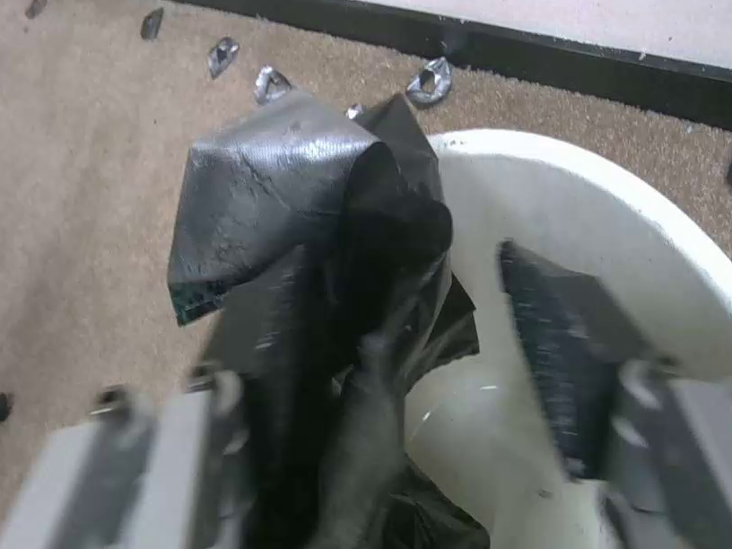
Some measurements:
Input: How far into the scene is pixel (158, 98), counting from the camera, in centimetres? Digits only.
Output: 76.8
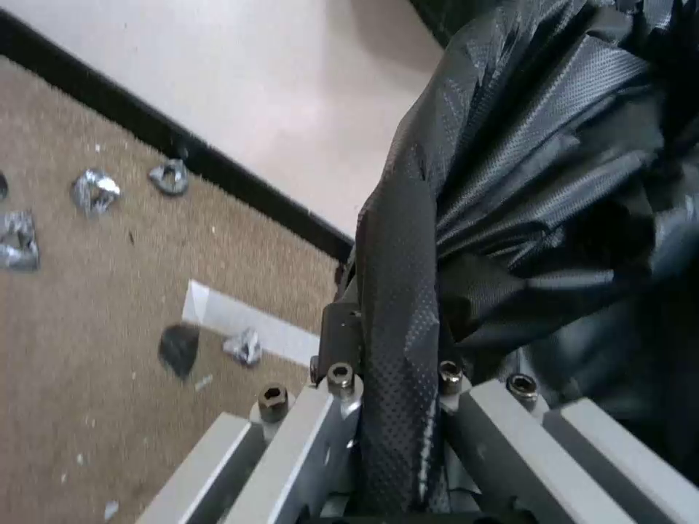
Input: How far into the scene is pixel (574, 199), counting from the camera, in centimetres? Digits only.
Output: 16.6
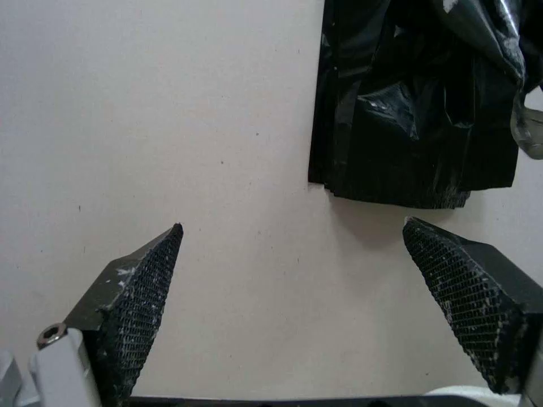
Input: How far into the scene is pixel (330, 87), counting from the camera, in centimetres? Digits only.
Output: 46.9
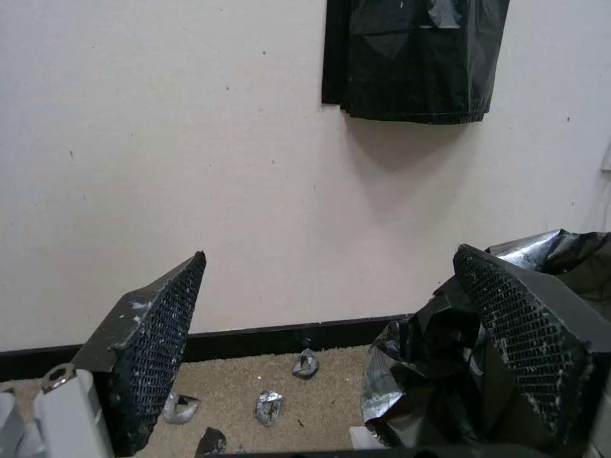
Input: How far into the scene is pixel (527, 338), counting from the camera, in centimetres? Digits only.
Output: 9.0
